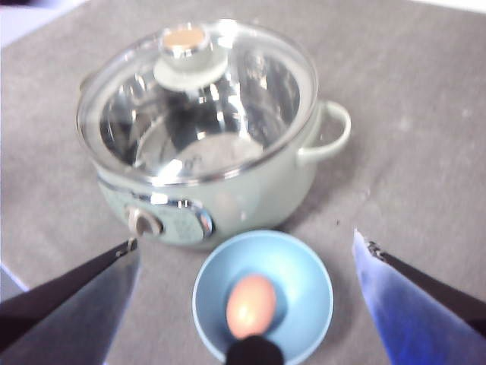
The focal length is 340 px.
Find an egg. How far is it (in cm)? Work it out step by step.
Location: (250, 305)
Opposite edges: (251, 274), (251, 334)
Span in the image = 334 - 274 = 60 px
Actual span ≈ 5.3 cm
Depth = focal length × actual span / span in the image = 340 × 5.3 / 60 = 30.0 cm
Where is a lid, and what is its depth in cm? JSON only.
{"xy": [200, 103], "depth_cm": 44.9}
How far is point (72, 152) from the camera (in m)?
0.501
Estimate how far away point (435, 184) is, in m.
0.407
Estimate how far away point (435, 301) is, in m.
0.069
